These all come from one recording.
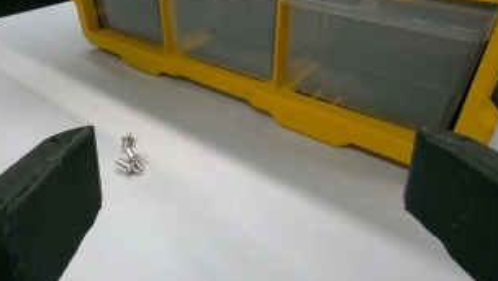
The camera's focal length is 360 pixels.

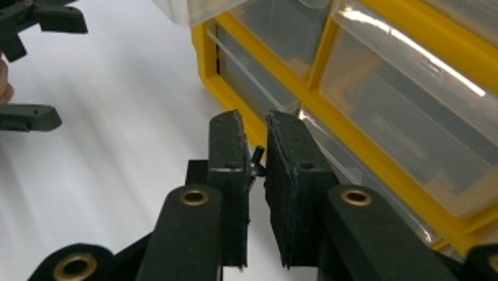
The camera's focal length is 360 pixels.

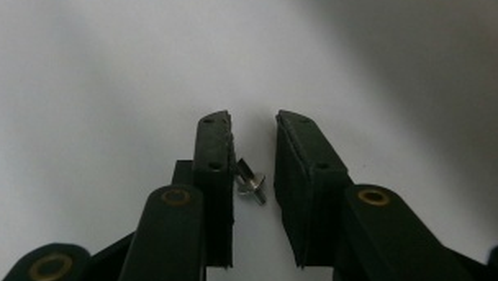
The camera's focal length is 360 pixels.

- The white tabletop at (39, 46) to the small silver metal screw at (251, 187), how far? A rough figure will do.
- 9 cm
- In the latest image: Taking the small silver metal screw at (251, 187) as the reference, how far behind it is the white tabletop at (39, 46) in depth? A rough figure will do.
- 2 cm
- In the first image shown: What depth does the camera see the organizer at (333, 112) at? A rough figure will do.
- 25 cm
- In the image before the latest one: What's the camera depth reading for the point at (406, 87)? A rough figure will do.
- 18 cm
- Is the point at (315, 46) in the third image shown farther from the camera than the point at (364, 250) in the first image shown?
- no
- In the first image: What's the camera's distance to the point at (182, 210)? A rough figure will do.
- 20 cm
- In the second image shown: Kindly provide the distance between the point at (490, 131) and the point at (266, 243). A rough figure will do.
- 20 cm
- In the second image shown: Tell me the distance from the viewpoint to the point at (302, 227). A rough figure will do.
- 8 cm
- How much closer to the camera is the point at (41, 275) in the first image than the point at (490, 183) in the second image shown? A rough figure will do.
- 11 cm
